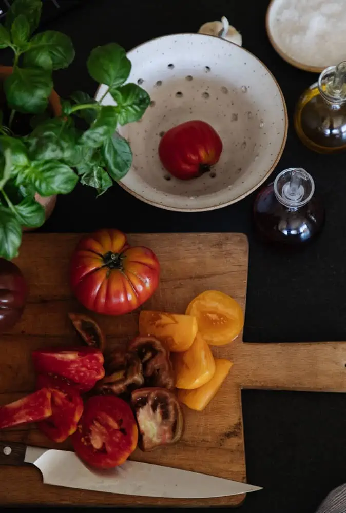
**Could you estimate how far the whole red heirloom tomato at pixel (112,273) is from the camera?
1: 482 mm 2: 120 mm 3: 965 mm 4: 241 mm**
3

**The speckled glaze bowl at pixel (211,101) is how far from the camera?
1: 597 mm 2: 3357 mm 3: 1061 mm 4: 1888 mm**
3

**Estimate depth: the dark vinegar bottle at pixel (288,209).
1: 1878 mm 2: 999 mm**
2

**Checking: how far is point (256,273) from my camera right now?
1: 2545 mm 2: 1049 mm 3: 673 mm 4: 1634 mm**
2

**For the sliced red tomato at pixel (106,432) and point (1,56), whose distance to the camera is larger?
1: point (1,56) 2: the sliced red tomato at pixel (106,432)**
1

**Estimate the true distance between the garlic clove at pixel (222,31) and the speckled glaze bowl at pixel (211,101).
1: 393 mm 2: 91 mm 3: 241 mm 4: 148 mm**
2

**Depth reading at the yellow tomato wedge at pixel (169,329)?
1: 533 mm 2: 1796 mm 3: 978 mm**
3

